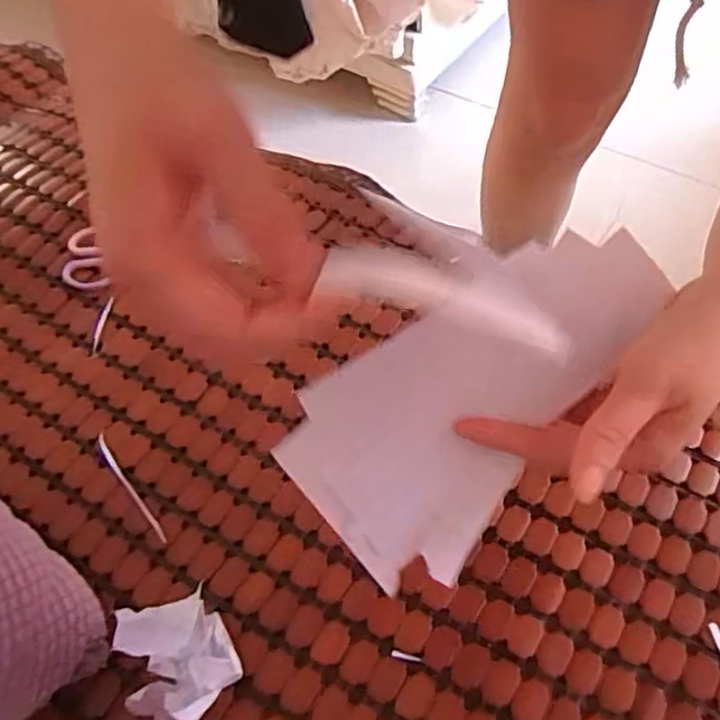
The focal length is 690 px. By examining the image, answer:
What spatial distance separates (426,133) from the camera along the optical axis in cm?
126.5

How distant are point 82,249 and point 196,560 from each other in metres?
0.28

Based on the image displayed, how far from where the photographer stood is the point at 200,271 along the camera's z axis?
198 millimetres

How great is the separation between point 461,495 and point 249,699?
0.630 ft

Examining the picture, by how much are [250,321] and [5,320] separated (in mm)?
417

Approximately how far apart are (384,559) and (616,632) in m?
0.18

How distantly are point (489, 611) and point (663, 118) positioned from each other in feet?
3.23

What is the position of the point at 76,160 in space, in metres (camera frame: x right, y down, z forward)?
(-0.248, -0.176, 0.638)

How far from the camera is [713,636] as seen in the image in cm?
36.4

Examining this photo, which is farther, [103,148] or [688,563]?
[688,563]

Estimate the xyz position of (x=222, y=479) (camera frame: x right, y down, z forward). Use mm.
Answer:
(-87, 77, 455)

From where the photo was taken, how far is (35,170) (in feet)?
2.08

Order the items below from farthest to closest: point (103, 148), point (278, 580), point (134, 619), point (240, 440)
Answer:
point (240, 440) → point (278, 580) → point (134, 619) → point (103, 148)

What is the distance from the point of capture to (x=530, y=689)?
0.36 meters

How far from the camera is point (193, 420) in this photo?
48.2cm

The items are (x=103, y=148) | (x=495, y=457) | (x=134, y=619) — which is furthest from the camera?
(x=134, y=619)

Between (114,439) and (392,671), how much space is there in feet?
0.78

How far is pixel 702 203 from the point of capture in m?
1.06

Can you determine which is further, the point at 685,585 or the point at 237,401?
the point at 237,401

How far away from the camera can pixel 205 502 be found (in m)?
0.45

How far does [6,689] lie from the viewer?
0.36m

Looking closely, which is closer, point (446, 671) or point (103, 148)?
point (103, 148)

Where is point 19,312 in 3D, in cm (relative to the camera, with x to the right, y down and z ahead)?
(-25.5, -3.5, 55.0)
